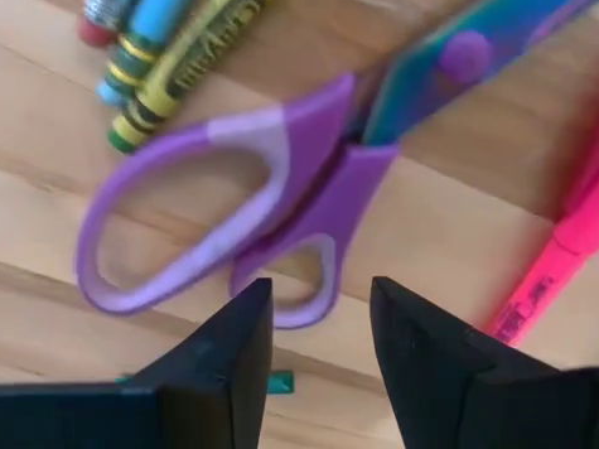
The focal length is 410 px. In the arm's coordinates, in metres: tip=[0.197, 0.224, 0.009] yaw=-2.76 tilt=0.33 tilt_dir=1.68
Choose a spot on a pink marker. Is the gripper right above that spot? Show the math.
Pink marker: at (585, 216)
Spot straight below the gripper: (324, 250)
Error right in the picture ~ 0.069 m
Error up in the picture ~ 0.018 m
Picture right, in the arm's axes = (cos(yaw), sin(yaw)) = (cos(-2.76), sin(-2.76)) = (-0.928, -0.372)
Picture up, in the arm's axes = (-sin(yaw), cos(yaw)) = (0.372, -0.928)
Move = error right * picture right + error up * picture up = 0.069 * (-0.928, -0.372) + 0.018 * (0.372, -0.928) = (-0.057, -0.042) m
Goal = tip + move = (0.197, 0.224) + (-0.057, -0.042) = (0.140, 0.182) m
Length of the move = sqrt((-0.057)**2 + (-0.042)**2) = 0.071 m
Lined up (within 0.02 m)? 0.071 >= 0.02, so no
